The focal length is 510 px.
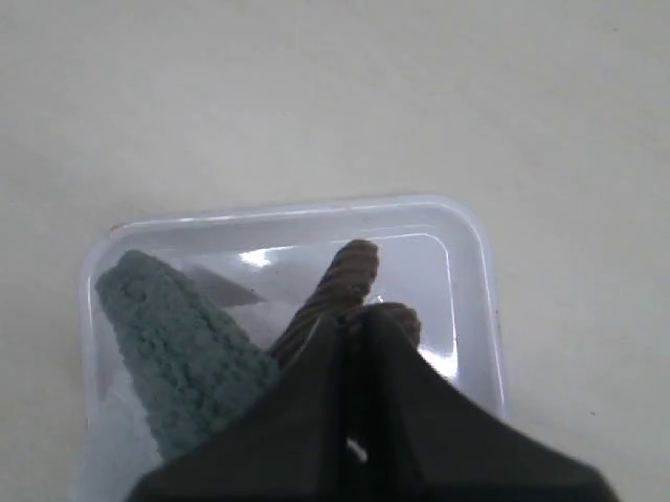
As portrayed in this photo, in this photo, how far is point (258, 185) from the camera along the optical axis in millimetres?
259

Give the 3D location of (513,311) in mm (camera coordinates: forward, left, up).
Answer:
(264, -92, -41)

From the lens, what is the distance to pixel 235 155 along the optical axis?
25.9 centimetres

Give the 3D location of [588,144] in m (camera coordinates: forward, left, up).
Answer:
(0.273, -0.134, 0.045)

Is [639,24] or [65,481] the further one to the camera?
[639,24]

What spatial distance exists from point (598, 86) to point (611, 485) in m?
0.21

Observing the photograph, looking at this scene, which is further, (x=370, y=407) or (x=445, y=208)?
(x=445, y=208)

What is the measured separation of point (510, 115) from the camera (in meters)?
0.27

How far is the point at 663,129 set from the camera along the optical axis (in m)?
0.28

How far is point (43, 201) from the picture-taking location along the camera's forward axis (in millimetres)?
251

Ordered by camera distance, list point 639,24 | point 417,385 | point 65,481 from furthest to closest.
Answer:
point 639,24 → point 65,481 → point 417,385

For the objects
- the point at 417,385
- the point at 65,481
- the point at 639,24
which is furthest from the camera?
the point at 639,24

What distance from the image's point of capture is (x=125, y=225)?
0.25 meters

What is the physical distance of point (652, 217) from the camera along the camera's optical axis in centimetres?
27.3

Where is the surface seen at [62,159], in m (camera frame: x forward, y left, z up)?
(0.253, 0.132, 0.035)

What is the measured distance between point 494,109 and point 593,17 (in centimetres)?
7.4

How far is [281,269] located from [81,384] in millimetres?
108

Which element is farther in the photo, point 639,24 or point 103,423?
point 639,24

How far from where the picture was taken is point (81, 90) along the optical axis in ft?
0.84

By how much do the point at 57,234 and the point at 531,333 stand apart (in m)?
0.24

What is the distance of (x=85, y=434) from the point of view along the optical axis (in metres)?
0.24

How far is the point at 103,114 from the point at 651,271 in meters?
0.29

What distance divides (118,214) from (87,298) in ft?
0.14
